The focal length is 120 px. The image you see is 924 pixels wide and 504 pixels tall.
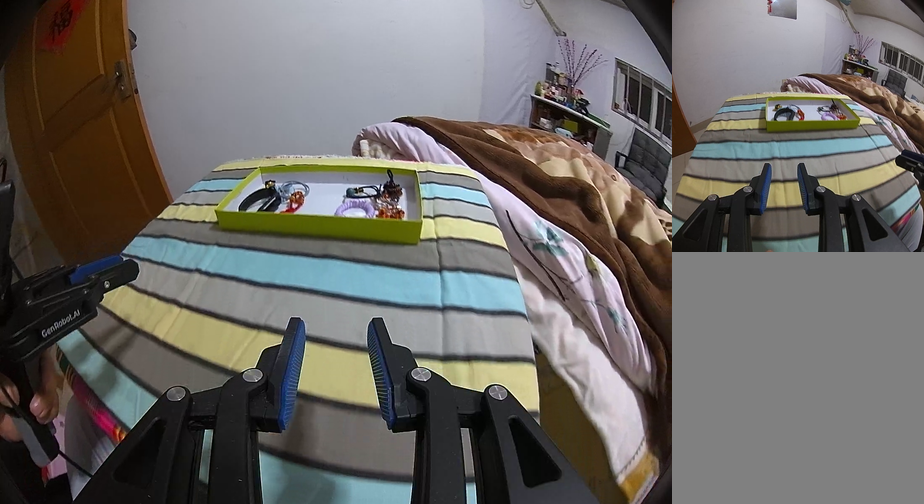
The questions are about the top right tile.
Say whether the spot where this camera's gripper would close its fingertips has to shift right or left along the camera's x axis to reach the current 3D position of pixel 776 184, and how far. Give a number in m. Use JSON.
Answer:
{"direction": "left", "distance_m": 0.022}

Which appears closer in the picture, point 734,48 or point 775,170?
point 775,170

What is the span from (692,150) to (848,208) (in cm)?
121.7

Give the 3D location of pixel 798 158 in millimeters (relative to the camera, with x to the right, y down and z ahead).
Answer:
(2, 67, 239)

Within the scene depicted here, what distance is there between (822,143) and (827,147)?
0.018 m

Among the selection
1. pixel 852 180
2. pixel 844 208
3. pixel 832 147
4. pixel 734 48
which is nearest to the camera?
pixel 844 208

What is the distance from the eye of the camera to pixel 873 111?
0.607 m

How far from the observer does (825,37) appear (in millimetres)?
1556

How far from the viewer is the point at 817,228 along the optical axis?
12.7 centimetres

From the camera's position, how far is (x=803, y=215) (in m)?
0.145

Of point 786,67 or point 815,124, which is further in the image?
point 786,67

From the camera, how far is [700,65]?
73.8 cm

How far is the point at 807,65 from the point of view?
5.370ft

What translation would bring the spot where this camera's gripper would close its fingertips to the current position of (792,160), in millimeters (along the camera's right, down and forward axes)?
(4, 25, 107)

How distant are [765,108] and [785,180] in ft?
0.875

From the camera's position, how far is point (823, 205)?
6.0 cm

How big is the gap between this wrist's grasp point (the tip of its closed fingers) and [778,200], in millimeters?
84

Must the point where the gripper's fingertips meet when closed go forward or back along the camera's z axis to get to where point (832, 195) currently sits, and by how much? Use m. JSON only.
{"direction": "back", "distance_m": 0.058}

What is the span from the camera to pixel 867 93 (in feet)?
2.485

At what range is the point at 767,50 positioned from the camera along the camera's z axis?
1.142m

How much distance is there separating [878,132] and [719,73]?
1.330m

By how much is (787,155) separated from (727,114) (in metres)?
0.261

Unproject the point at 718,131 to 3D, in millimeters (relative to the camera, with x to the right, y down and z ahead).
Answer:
(-220, 11, 278)

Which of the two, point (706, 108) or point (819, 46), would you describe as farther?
point (819, 46)

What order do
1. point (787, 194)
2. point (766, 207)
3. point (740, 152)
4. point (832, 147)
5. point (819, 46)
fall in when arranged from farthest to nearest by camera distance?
point (819, 46) > point (832, 147) > point (740, 152) > point (787, 194) > point (766, 207)

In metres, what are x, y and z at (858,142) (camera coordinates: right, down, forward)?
(0.168, 0.042, 0.299)

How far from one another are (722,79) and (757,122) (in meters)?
1.040
